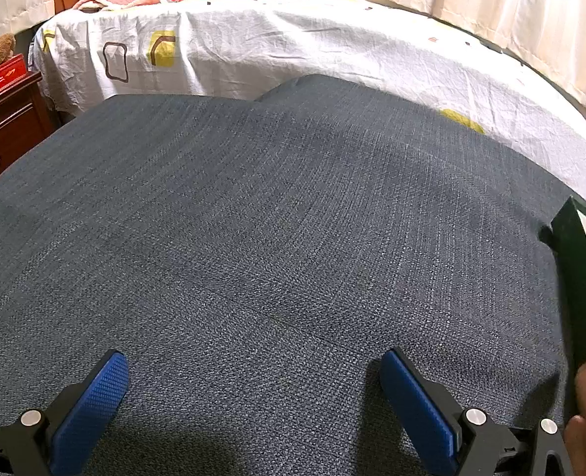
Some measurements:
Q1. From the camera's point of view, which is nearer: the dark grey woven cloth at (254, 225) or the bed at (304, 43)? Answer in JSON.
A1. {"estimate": "dark grey woven cloth"}

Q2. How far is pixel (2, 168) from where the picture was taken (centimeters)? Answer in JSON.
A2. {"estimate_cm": 52.5}

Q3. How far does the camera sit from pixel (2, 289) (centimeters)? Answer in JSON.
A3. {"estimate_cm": 10.5}

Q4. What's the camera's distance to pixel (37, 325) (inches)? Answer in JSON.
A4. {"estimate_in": 3.9}

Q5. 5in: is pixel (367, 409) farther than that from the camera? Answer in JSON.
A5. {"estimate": false}

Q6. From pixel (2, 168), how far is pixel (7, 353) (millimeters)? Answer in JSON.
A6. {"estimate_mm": 824}

